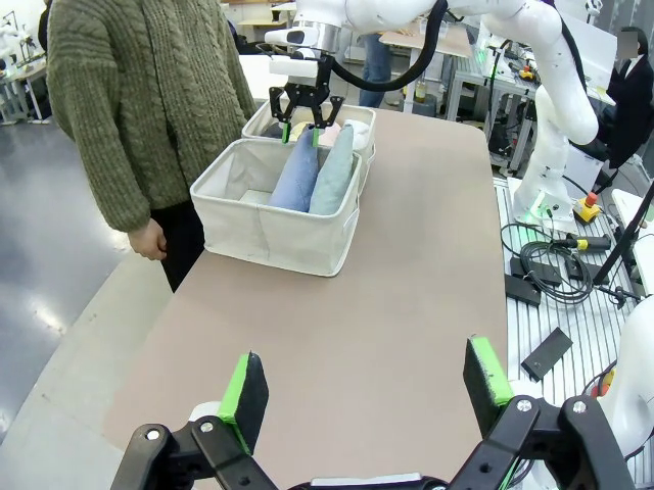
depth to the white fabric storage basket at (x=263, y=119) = 89 cm
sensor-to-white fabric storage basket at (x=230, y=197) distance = 77 cm
